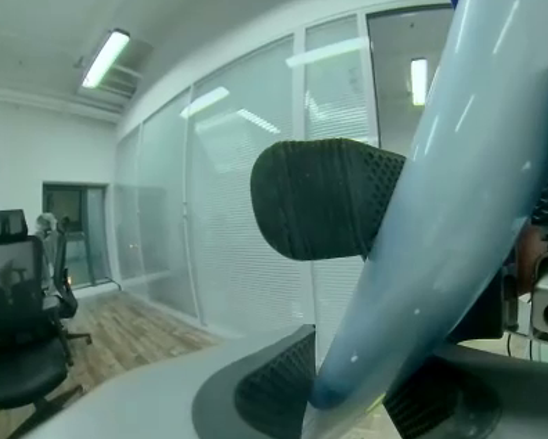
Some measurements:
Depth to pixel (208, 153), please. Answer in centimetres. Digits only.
184
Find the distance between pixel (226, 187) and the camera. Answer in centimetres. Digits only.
170
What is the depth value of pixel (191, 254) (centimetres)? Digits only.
204
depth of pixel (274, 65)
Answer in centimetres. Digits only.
142
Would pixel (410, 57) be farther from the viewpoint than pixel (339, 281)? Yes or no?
Yes
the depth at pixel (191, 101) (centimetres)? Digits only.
203
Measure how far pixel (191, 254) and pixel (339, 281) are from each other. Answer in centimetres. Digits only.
146
